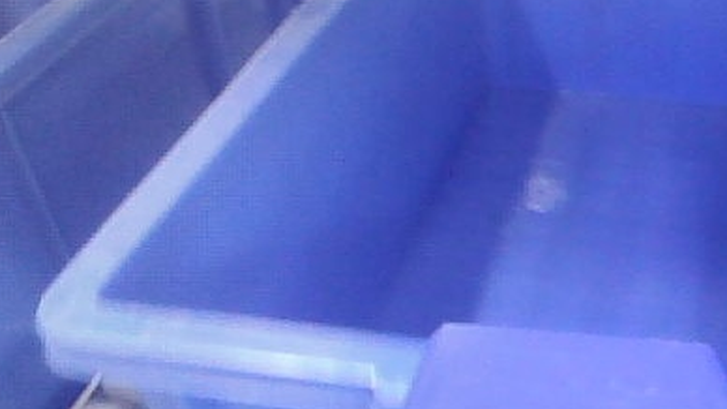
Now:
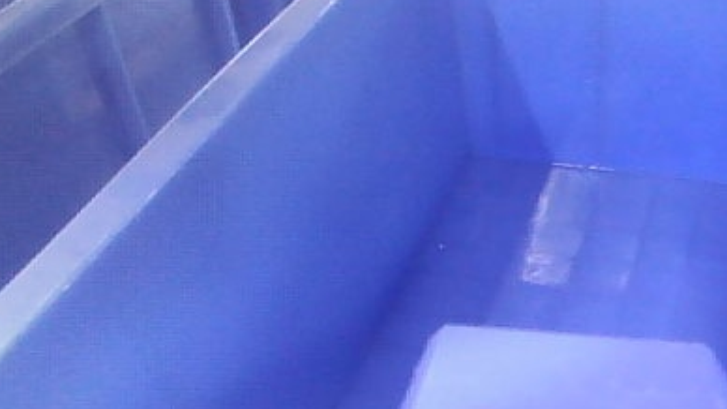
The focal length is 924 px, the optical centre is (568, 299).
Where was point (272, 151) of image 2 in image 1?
[357, 57]
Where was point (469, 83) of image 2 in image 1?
[486, 25]
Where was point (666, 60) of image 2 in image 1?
[650, 1]
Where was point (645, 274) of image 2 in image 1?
[638, 175]
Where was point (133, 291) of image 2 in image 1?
[279, 145]
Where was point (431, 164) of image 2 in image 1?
[459, 90]
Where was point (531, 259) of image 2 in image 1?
[544, 166]
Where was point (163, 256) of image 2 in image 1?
[295, 123]
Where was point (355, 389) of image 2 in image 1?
[411, 261]
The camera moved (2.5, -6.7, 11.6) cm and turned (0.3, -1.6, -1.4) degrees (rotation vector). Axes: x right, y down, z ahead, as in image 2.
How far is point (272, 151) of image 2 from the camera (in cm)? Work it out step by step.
In image 1: (357, 57)
Lens distortion: small
With the camera's turn undone = (357, 57) rotated by (-0.3, 1.6, 1.4) degrees = (390, 59)
Shift in x = 390 - 272 = 118 px
Pixels from centre = 390 - 568 = -178 px
Depth = (focal length · move right - pixels from centre · move ahead) / shift = (924 · 2.5 - (-178) · 11.6) / 118 = (2310 - (-2064.8)) / 118 = 4374.8 / 118 = 37.1 cm
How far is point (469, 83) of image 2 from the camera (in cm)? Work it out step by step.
In image 1: (486, 25)
Lens distortion: small
With the camera's turn undone = (486, 25) rotated by (-0.3, 1.6, 1.4) degrees = (519, 29)
Shift in y = 29 - 83 = -54 px
Pixels from centre = 29 - 299 = -270 px
Depth = (focal length · move down - pixels from centre · move ahead) / shift = (924 · (-6.7) - (-270) · 11.6) / (-54) = (-6190.8 - (-3132)) / (-54) = -3058.8 / (-54) = 56.6 cm
